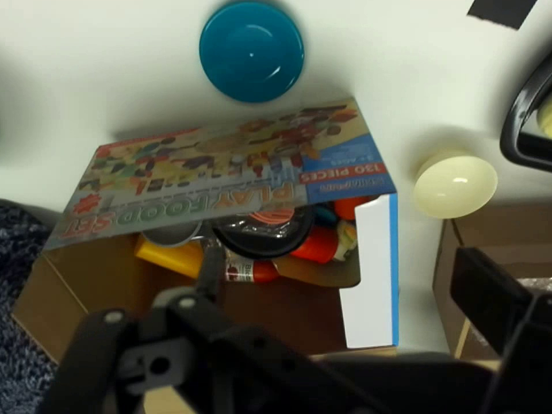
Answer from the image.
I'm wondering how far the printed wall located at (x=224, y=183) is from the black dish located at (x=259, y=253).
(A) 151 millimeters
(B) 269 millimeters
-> A
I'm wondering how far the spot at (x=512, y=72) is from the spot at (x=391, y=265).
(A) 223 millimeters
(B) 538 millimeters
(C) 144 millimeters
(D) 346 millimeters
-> A
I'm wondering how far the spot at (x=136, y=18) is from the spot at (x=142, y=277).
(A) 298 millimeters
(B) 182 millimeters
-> A
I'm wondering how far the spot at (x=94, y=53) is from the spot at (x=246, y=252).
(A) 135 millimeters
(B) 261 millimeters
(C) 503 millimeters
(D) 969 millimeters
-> B
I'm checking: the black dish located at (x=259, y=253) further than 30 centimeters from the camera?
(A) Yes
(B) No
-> A
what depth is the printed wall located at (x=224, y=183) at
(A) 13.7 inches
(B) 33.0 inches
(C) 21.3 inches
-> A
